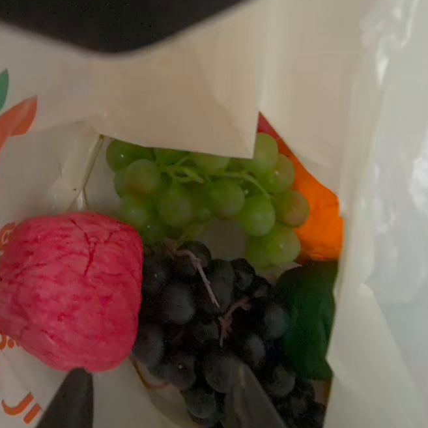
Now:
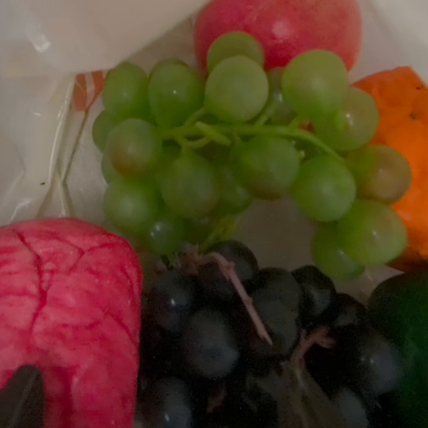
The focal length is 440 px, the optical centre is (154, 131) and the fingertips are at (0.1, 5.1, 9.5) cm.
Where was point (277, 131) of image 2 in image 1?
[233, 175]
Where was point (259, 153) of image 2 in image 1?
[221, 191]
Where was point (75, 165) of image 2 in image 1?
[91, 179]
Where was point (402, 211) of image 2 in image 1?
[302, 231]
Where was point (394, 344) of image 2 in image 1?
[286, 310]
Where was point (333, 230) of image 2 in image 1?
[258, 241]
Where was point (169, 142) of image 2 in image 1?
[164, 175]
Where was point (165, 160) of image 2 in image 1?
[162, 188]
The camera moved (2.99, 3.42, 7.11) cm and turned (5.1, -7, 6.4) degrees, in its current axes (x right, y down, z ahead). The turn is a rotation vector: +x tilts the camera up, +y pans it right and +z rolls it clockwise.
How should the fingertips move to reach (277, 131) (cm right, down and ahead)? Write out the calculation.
In image 1: (233, 175)
Lens distortion: small
With the camera's turn undone = (233, 175) rotated by (-5.1, 7, -6.4) degrees = (298, 204)
Disparity in y = 204 - 131 = 73 px
Pixels from centre = 204 - 131 = 73 px
Depth = (focal length * move down - pixels from centre * move ahead) / disparity = (440 * 3.42 - 73 * 7.11) / 73 = (1504.8 - 519.03) / 73 = 985.77 / 73 = 13.5 cm
Right of the camera = (x - centre x) * depth / focal length = (277 - 154) * 13.5 / 440 = 3.8 cm
Down from the camera = (y - centre y) * depth / focal length = (131 - 131) * 13.5 / 440 = 0.0 cm
Offset = (right, down, depth) - fingertips = (3.8, 0.0, 13.5) - (0.1, 5.1, 9.5) = (3.7, -5.1, 4.0) cm
Between the fingers? no
